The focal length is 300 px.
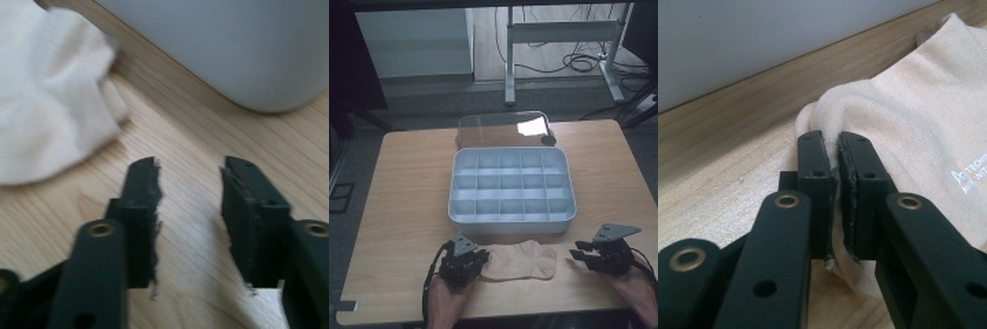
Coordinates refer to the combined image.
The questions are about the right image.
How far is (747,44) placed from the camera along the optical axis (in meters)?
0.121

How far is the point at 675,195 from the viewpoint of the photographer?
0.113 m

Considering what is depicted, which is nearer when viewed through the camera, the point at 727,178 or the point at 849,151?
the point at 849,151

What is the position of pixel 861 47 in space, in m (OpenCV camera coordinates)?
(0.022, -0.066, 0.169)

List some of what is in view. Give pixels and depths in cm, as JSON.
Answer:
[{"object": "sock", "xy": [961, 130], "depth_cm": 14.1}]

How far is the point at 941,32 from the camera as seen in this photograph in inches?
6.05

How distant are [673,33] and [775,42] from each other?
46 millimetres

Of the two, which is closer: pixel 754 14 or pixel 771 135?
pixel 754 14

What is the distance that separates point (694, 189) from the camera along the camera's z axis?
4.55 inches

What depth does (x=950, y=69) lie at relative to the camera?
0.504ft

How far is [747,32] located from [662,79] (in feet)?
0.121

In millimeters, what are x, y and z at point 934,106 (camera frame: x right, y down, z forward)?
(54, -28, 145)

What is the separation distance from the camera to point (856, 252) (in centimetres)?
8.6

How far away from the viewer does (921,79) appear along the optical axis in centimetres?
15.2

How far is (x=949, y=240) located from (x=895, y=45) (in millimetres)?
142

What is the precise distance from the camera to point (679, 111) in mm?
130

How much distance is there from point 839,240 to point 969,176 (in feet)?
0.228

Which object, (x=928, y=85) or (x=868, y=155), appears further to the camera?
(x=928, y=85)
